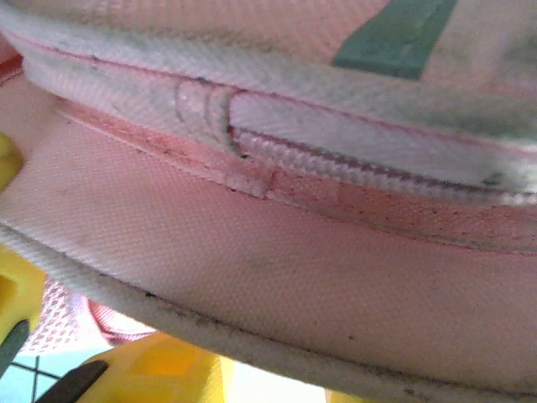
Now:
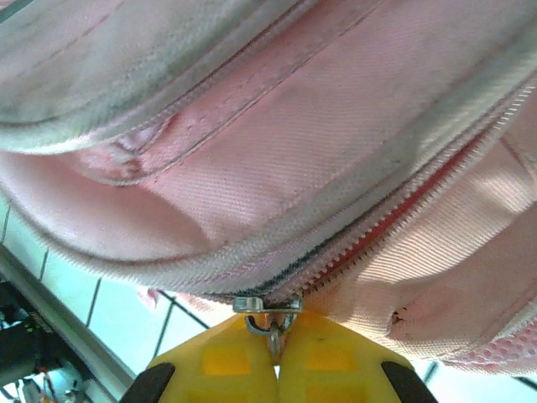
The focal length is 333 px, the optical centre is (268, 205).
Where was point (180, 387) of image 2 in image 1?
on the gripper
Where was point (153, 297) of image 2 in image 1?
out of view
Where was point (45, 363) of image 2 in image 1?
out of view
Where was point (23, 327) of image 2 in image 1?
out of view
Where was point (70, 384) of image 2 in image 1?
out of view
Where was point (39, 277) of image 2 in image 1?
out of view
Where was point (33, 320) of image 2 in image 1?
out of view
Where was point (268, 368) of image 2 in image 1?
on the gripper
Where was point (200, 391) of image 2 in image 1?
on the gripper
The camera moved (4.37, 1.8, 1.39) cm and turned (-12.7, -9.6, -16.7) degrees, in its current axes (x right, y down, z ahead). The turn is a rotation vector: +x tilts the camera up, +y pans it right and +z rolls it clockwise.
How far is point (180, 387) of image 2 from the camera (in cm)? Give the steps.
Same point in image 1: it moves with the camera, so can't triangulate
Depth by eye ≈ 5.7 cm
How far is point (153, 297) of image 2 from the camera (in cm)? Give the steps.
Same point in image 1: out of view, so can't triangulate
Depth by eye ≈ 31.5 cm
